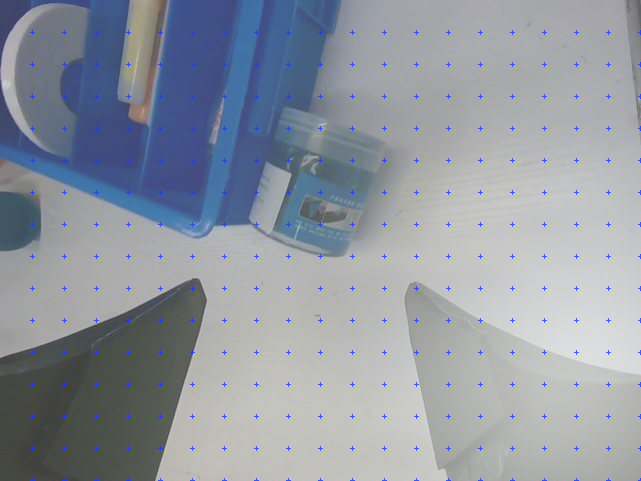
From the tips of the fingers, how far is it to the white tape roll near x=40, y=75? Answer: About 25.7 cm.
